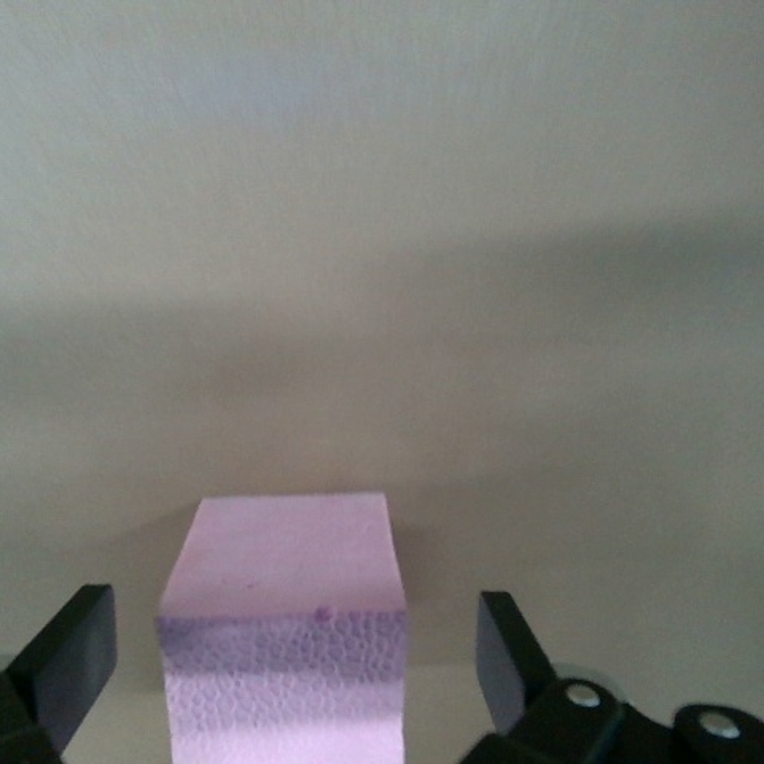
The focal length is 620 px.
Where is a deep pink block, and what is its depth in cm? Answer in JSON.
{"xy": [284, 613], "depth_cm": 14.4}
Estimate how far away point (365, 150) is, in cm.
16.6
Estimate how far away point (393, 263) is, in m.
0.177
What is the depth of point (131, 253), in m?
0.173
